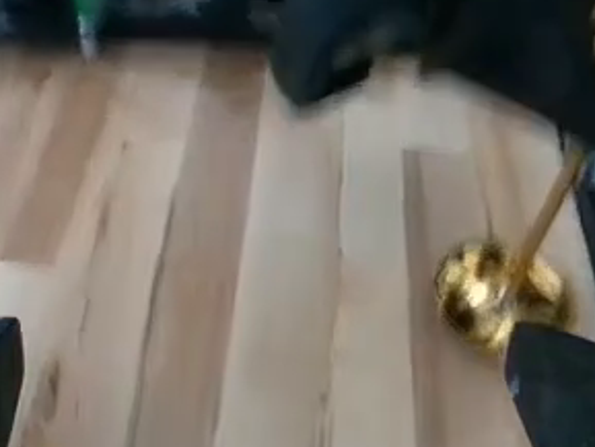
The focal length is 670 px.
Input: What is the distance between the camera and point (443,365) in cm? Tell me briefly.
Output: Somewhere near 32.9 centimeters.
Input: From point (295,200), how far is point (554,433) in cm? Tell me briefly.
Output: I'd say 29.9 centimeters.
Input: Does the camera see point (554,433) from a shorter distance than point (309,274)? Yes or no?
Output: Yes
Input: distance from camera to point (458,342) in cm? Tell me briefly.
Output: The depth is 33.7 centimeters.
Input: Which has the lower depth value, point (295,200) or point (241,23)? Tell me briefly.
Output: Point (295,200) is the nearer one.
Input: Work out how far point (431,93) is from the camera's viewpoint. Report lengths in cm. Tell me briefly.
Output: Approximately 46.4 centimeters.
